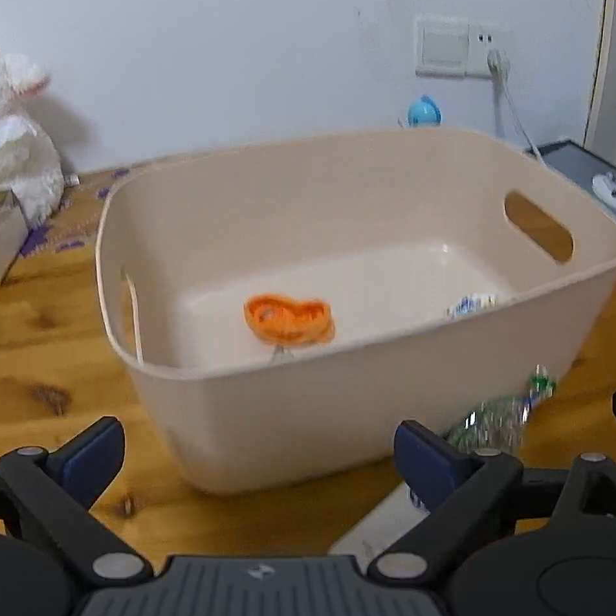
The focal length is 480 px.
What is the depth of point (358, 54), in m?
0.60
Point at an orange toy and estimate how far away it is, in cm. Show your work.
Pixel: (290, 319)
Opposite edges: (245, 321), (333, 321)
Span in the image = 333 - 245 = 88 px
Physical span ≈ 6.3 cm
Distance = focal length * physical span / span in the image = 480 * 6.3 / 88 = 34.4 cm
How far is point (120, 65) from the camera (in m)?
0.55
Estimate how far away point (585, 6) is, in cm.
56.9
